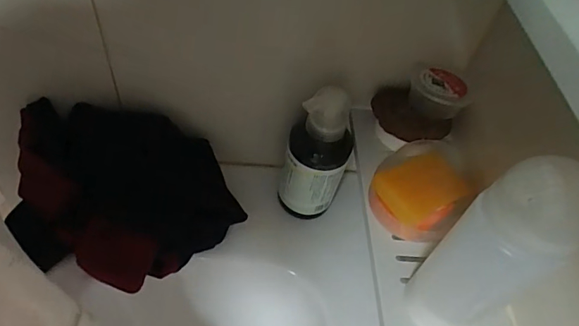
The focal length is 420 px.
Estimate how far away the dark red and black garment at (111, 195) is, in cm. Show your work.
Endpoints: (6, 217), (247, 217)
Real size: about 28.2 cm
Size in pixels = 247 - 6 = 241 px
Depth = focal length * real size / size in pixels = 420 * 28.2 / 241 = 49.1 cm
